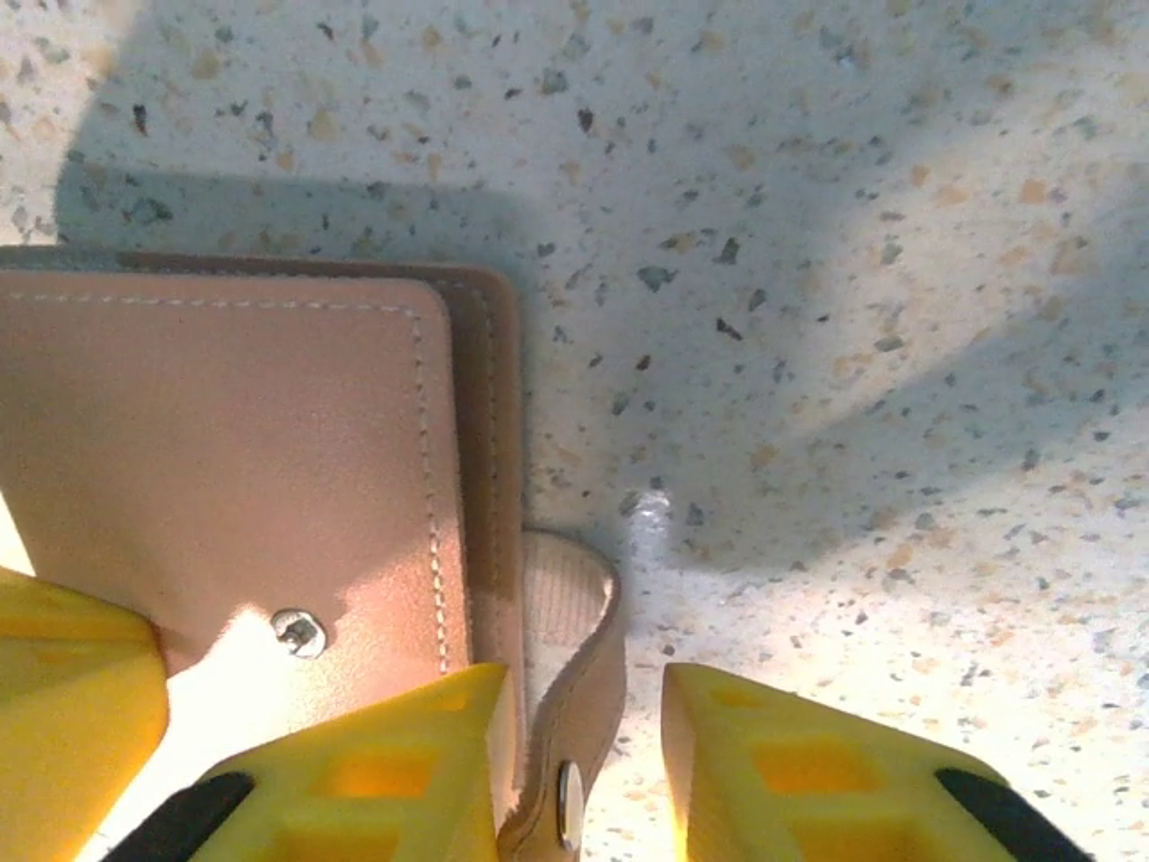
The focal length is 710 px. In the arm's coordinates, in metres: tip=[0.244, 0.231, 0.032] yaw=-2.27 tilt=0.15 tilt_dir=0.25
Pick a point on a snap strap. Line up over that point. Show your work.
Snap strap: pixel (578, 622)
Where the gripper would land: (595, 653)
Gap right in the image ≈ -0.003 m
Gap up in the image ≈ -0.001 m
Image right, in the arm's axes = (cos(yaw), sin(yaw)) = (cos(-2.27), sin(-2.27)) = (-0.644, -0.765)
Image up, in the arm's axes = (-sin(yaw), cos(yaw)) = (0.765, -0.644)
Move = gap right × image right + gap up × image up = -0.003 × (-0.644, -0.765) + (-0.001) × (0.765, -0.644) = (0.001, 0.003) m
New position = tip + move = (0.244, 0.231) + (0.001, 0.003) = (0.245, 0.234) m
Distance to move = √(0.001² + 0.003²) = 0.003 m
Lined up already (within 0.02 m)? 0.003 < 0.02, so yes
